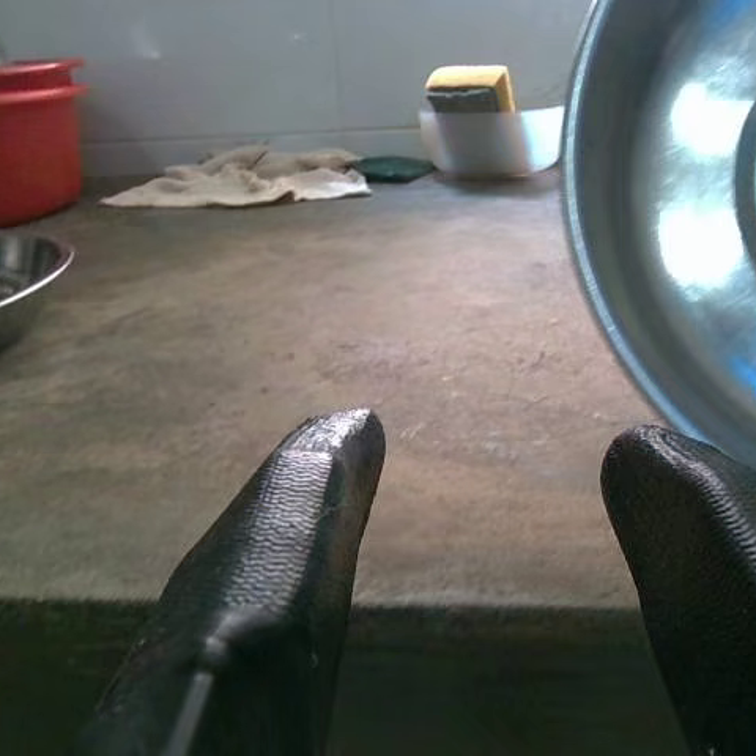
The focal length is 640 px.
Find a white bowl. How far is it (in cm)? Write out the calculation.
Position in the image: (471, 145)
Edges: (492, 114), (493, 177)
Apparent span = √((493 − 492)² + (177 − 114)²) = 63 px
Physical span ≈ 5.2 cm
Depth = focal length × physical span ÷ apparent span = 640 × 5.2 ÷ 63 = 52.8 cm
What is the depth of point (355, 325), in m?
0.28
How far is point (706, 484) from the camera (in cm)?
7.7
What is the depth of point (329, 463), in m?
0.08
